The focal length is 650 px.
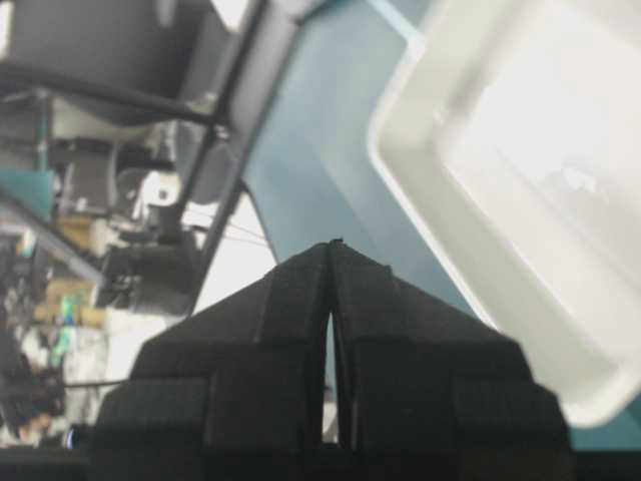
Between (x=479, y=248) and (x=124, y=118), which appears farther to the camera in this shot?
(x=124, y=118)

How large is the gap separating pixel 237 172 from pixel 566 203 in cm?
47.9

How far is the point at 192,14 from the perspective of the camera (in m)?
1.651

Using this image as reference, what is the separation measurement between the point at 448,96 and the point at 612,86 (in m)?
0.137

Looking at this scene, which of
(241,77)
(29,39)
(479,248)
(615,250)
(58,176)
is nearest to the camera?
(615,250)

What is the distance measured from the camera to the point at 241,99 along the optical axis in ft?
2.768

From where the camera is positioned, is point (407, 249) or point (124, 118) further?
point (124, 118)

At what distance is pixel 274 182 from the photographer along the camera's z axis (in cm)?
71.8

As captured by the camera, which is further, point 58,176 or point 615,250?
point 58,176

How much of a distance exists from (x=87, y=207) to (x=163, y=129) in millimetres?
581

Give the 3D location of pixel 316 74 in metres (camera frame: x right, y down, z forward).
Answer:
(-0.007, -0.183, 0.667)

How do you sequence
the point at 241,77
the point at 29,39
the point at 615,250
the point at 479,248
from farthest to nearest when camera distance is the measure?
the point at 29,39 → the point at 241,77 → the point at 479,248 → the point at 615,250

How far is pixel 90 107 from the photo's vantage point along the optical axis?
1696mm

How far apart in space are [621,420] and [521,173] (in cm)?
15.8

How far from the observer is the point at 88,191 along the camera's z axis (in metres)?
2.679

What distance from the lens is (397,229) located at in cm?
51.6

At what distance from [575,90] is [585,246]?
9.5 centimetres

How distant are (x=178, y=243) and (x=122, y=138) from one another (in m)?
2.153

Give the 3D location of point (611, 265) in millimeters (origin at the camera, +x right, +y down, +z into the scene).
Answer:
(152, 5, 349)

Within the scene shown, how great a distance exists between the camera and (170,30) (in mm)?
1661

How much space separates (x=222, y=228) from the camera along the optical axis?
2.682 feet

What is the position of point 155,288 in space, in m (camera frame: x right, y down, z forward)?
(-0.208, 0.040, 0.815)

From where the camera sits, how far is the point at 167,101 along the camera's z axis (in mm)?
871
